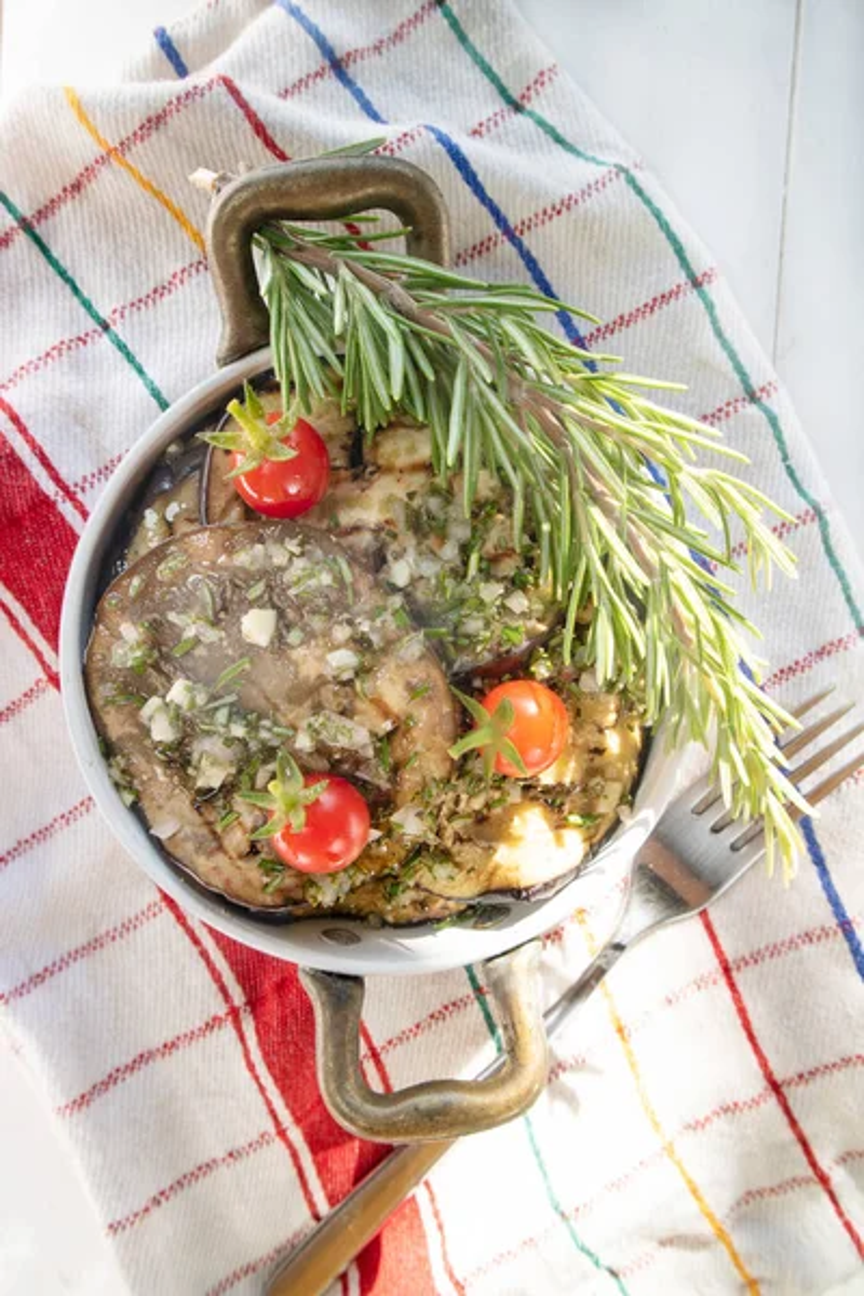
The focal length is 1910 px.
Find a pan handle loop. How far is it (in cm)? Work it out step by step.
Pixel: (433, 1096)
Edge pixels: (318, 1076), (547, 1046)
Span in pixels = √((547 − 318)² + (1076 − 1046)²) = 231 px
Actual span ≈ 5.7 cm
Depth = focal length × actual span / span in pixels = 1910 × 5.7 / 231 = 47.1 cm
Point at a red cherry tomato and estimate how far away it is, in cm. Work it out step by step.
Pixel: (288, 476)
Edge pixels: (253, 508), (322, 441)
Span in pixels = √((322 − 253)² + (508 − 441)²) = 96 px
Actual span ≈ 2.3 cm
Depth = focal length × actual span / span in pixels = 1910 × 2.3 / 96 = 45.8 cm
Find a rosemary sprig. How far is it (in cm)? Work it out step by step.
Pixel: (556, 478)
Edge pixels: (288, 223), (806, 806)
Span in pixels = √((806 − 288)² + (806 − 223)²) = 780 px
Actual span ≈ 18.6 cm
Depth = focal length × actual span / span in pixels = 1910 × 18.6 / 780 = 45.5 cm
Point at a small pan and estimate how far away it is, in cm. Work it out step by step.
Pixel: (329, 936)
Edge pixels: (225, 193), (424, 1135)
Span in pixels = √((424 − 225)² + (1135 − 193)²) = 963 px
Actual span ≈ 23.8 cm
Depth = focal length × actual span / span in pixels = 1910 × 23.8 / 963 = 47.2 cm
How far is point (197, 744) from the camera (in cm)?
45.9
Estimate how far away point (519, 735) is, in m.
0.452
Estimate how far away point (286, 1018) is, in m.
0.571
